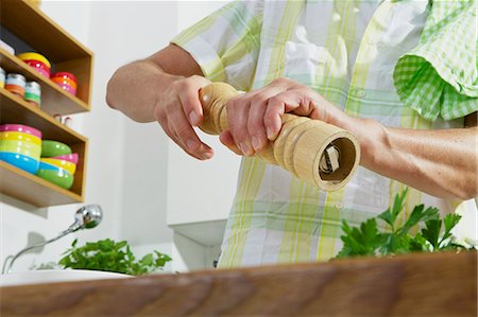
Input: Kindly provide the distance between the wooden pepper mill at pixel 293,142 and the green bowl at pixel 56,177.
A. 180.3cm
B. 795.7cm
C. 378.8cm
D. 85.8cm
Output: A
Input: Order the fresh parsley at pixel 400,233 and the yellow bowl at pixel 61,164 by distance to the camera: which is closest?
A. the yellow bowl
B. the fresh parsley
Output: B
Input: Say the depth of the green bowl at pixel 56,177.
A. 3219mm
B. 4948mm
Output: A
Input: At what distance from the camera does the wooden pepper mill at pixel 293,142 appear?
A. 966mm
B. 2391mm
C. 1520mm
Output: C
